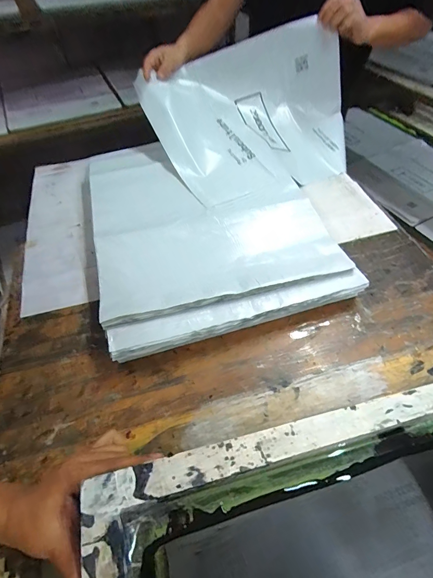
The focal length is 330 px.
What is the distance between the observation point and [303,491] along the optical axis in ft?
1.11

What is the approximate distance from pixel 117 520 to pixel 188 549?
7.5 centimetres

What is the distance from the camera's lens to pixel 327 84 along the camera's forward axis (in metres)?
0.83

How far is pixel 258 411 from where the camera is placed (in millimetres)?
434

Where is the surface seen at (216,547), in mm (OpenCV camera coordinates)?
(0, 240, 302)

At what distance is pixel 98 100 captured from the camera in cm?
139.9

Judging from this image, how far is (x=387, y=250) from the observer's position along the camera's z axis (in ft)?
2.04

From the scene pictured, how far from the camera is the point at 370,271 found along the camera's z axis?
58.3cm

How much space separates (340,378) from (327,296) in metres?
0.12

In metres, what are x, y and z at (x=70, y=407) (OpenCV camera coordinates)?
(-0.197, 0.160, 0.440)

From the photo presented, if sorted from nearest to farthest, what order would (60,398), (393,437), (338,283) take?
(393,437) < (60,398) < (338,283)

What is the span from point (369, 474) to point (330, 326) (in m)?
0.22

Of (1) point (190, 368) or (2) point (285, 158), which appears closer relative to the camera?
(1) point (190, 368)

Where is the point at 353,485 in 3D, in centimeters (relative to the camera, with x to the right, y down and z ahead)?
(14.6, 20.9, 34.7)

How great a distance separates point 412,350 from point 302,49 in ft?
2.42

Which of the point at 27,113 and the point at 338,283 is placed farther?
the point at 27,113

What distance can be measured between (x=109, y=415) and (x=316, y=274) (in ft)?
1.21

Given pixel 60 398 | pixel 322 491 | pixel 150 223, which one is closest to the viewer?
pixel 322 491

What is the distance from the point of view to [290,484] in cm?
34.3

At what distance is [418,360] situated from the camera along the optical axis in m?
0.48

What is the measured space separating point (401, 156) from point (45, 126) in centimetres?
147.7

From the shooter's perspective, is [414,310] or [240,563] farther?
[414,310]

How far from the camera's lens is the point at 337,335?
506mm
